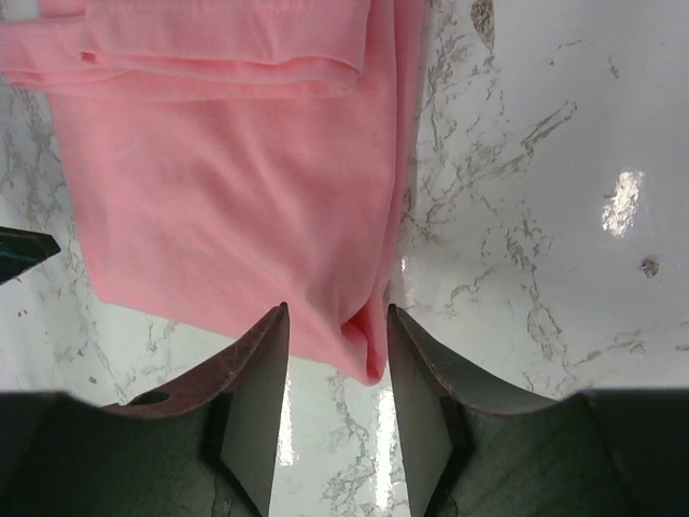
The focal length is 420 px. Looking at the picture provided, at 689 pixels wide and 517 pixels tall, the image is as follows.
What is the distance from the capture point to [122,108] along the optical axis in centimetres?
20.1

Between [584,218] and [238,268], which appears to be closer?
[584,218]

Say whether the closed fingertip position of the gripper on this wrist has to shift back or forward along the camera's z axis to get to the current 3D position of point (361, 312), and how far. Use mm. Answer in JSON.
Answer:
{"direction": "forward", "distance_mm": 25}

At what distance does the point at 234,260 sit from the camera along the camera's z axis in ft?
0.630

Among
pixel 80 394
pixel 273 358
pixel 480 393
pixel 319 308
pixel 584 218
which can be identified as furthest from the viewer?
pixel 80 394

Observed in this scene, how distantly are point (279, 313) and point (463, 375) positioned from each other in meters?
0.068

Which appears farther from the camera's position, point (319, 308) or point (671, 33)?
point (319, 308)

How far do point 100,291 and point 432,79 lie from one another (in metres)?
0.228

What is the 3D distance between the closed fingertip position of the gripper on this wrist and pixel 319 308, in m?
0.017

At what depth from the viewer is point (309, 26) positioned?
0.125 m

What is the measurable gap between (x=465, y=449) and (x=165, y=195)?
187 mm

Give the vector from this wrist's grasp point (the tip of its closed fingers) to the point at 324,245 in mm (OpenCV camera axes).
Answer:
(-5, -26, 15)

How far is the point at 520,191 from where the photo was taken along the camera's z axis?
0.145m

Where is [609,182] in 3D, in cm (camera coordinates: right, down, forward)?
(8.4, -2.4, 13.2)

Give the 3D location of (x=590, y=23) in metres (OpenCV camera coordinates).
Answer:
(0.072, -0.068, 0.120)

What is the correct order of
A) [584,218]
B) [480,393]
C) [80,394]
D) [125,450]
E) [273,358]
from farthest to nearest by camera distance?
[80,394] > [584,218] > [273,358] > [480,393] > [125,450]

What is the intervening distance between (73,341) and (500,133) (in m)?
0.348

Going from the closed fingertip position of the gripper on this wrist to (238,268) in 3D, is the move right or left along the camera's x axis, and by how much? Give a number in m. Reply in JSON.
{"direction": "left", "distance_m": 0.046}

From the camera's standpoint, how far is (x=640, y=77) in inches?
4.71

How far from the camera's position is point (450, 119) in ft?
0.483

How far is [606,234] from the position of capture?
0.137 m

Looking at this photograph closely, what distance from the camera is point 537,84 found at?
0.132 meters

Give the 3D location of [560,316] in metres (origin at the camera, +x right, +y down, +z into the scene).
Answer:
(0.080, 0.021, 0.153)

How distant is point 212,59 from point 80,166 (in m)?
0.136

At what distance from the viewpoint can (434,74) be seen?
0.145 meters

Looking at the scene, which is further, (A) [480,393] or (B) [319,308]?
(B) [319,308]

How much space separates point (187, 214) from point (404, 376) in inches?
5.37
